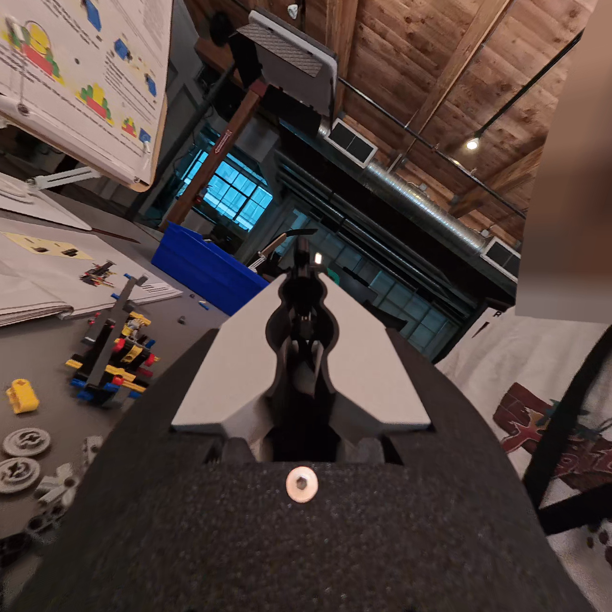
Camera distance of the grey table at (40, 347)? Answer in a sentence.
The grey table at (40, 347) has a depth from the camera of 205 mm.

what depth is the partly built model at (111, 351) at
Answer in a sentence.
The distance from the camera to the partly built model at (111, 351) is 225 mm.

How far away from the viewer does point (225, 35) sit? Tell me briefly.
The camera's distance to point (225, 35) comes out to 3936 mm.

Estimate the distance that separates the grey table at (40, 347) and the partly built model at (111, 351). Answer in a sentence.
The vector from the grey table at (40, 347) to the partly built model at (111, 351) has a length of 47 mm.

Can you tell how far point (410, 430) is from the camera? Tell me briefly.
Looking through the camera, point (410, 430) is about 64 mm away.

hey which is further back, point (115, 269) or point (174, 70)
Answer in a sentence.
Between point (174, 70) and point (115, 269), the one that lies farther from the camera is point (174, 70).

Determine the distance from point (44, 18) to point (115, 269). Answer in a sentence.
The real-world distance between point (44, 18) and point (115, 269) is approximately 316 mm.

